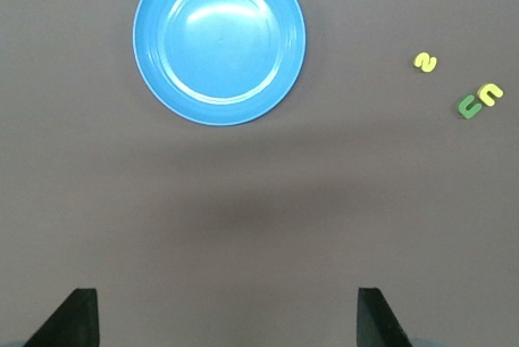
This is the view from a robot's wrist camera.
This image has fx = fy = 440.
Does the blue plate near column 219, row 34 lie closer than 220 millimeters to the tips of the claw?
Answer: No
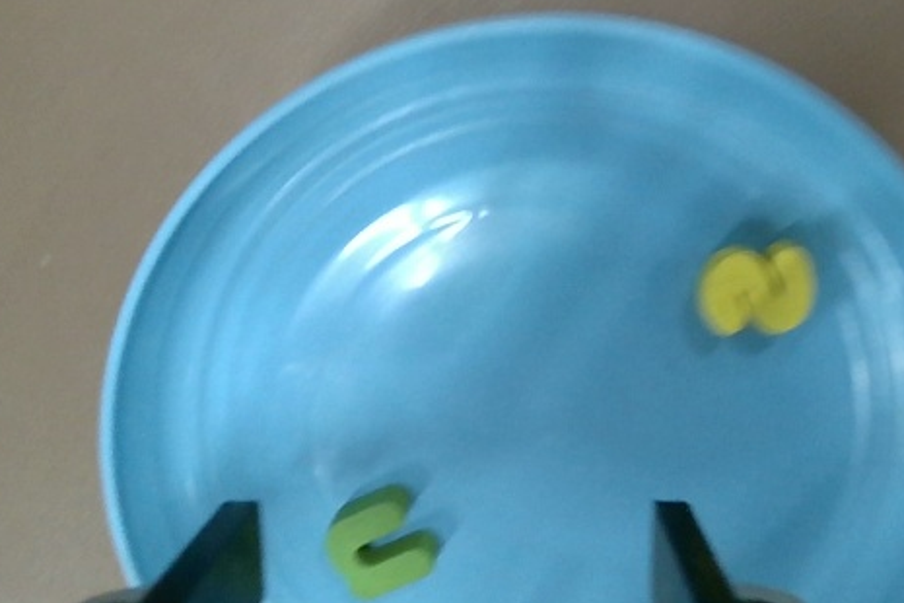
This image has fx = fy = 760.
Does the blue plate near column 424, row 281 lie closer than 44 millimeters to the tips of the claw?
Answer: No
